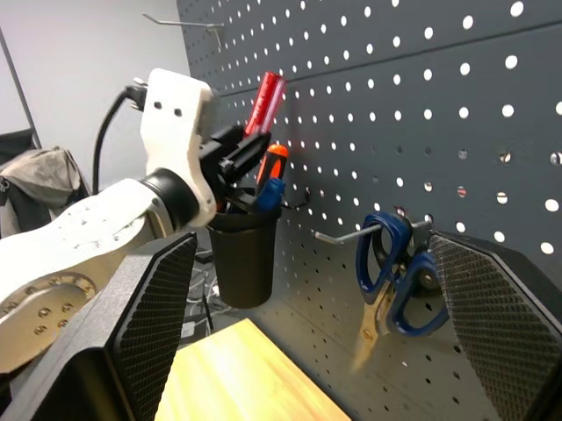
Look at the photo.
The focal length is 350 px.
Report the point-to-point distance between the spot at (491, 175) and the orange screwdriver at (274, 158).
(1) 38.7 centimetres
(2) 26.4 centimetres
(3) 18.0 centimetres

3

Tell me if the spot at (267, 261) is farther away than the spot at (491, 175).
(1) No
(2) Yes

2

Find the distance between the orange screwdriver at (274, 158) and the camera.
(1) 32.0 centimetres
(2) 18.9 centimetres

1

